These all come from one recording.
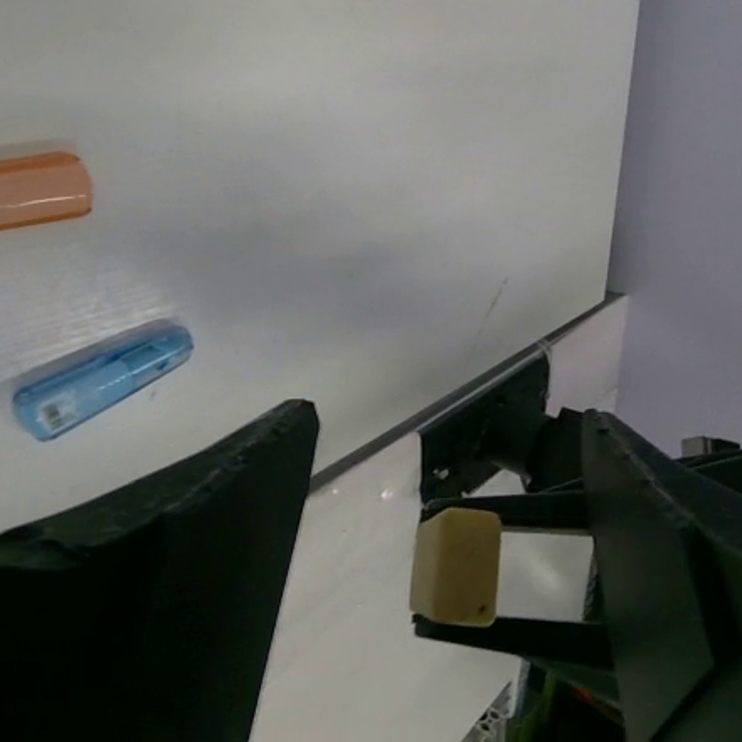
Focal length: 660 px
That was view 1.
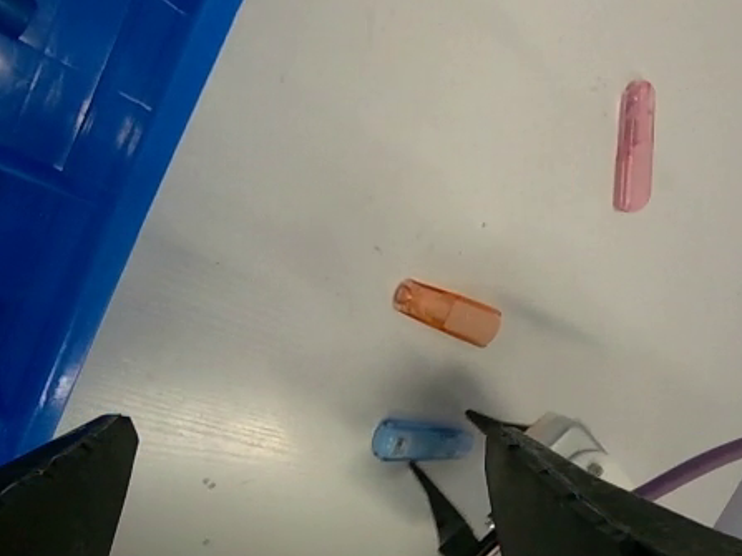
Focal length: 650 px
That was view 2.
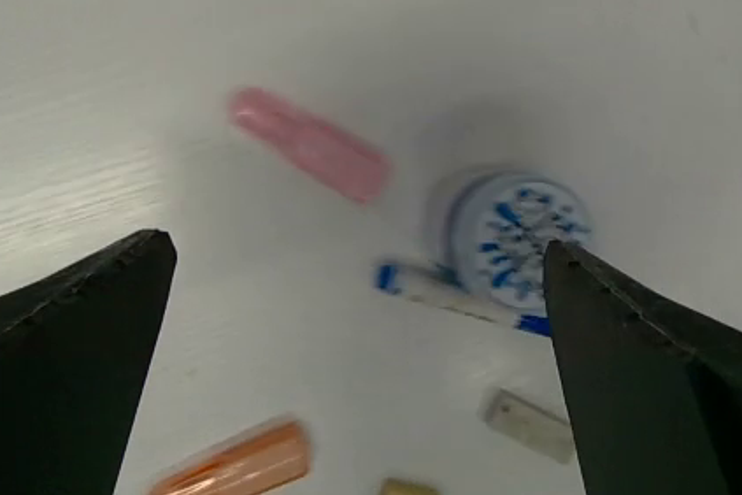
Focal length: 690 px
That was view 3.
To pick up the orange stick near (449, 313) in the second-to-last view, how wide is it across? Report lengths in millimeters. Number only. 25
